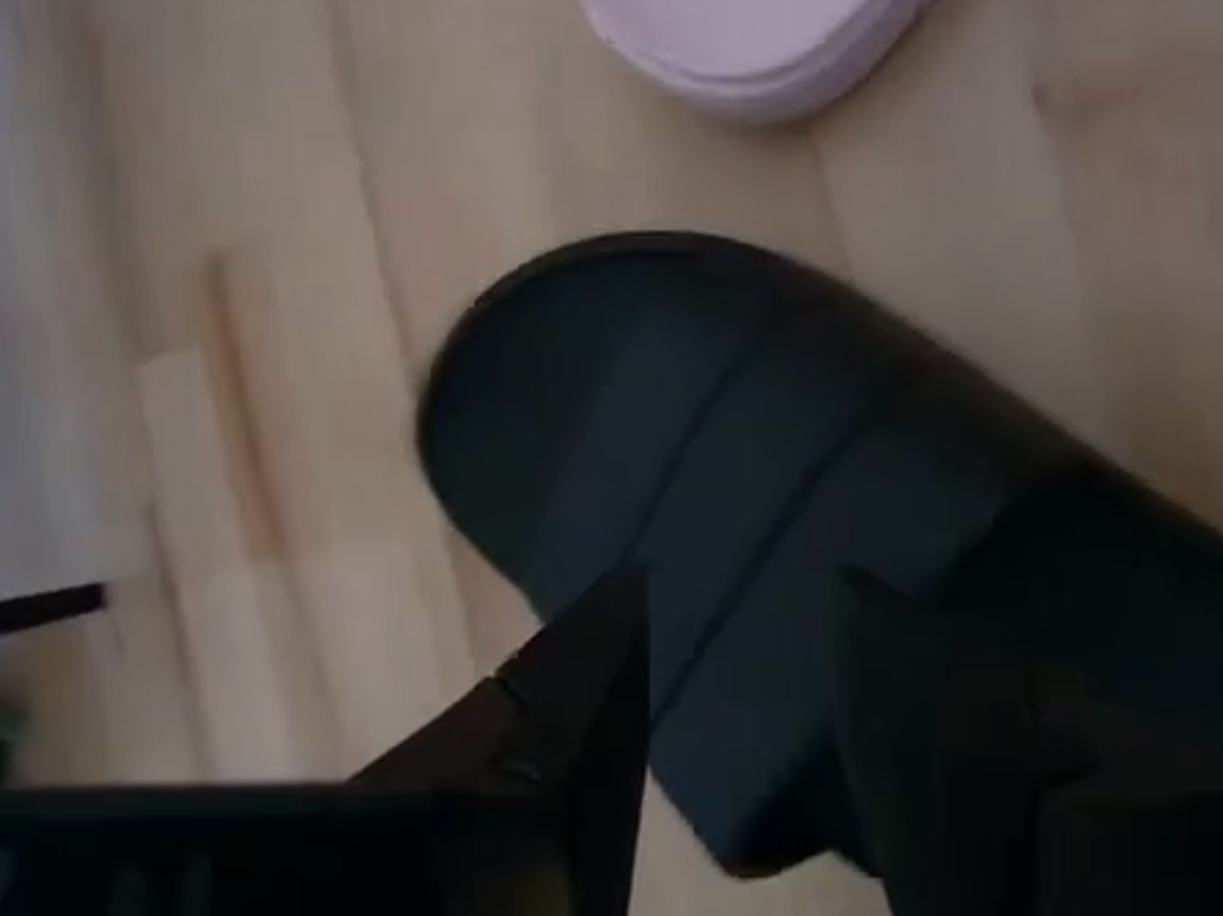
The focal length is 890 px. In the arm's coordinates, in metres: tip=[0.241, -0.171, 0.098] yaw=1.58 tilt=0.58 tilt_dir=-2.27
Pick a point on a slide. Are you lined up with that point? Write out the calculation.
Slide: pixel (678, 393)
Going straight down, the gripper lands at: (913, 544)
Error right in the image ~ -0.041 m
Error up in the image ~ 0.034 m
Image right, in the arm's axes = (cos(yaw), sin(yaw)) = (cos(1.58), sin(1.58)) = (-0.009, 1.000)
Image up, in the arm's axes = (-sin(yaw), cos(yaw)) = (-1.000, -0.009)
Move = error right * image right + error up * image up = -0.041 * (-0.009, 1.000) + 0.034 * (-1.000, -0.009) = (-0.034, -0.041) m
Target = tip + move = (0.241, -0.171) + (-0.034, -0.041) = (0.207, -0.212) m
Distance to move = sqrt((-0.034)**2 + (-0.041)**2) = 0.053 m
Lined up (within 0.02 m)? 0.053 >= 0.02, so no
